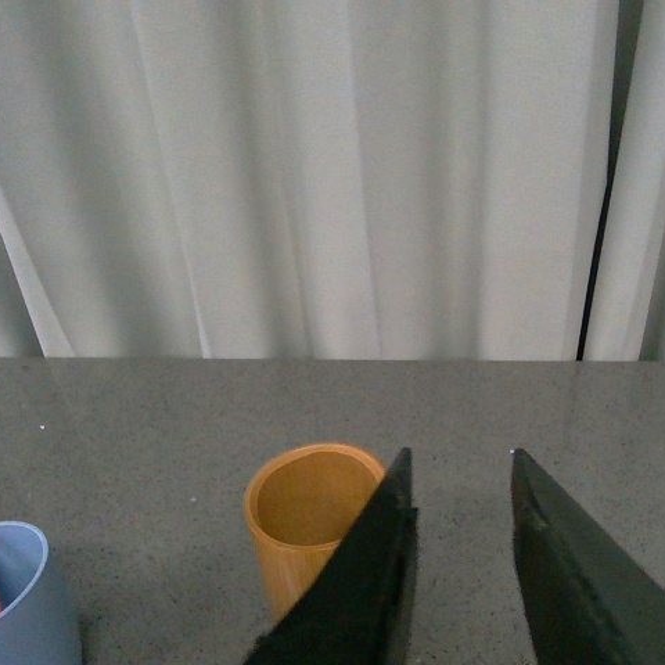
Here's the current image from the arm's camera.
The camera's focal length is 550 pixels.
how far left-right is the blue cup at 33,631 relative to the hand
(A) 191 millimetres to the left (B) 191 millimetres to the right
A
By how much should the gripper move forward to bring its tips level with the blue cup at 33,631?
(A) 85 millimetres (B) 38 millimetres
A
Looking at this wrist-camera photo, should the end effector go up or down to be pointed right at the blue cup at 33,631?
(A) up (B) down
B
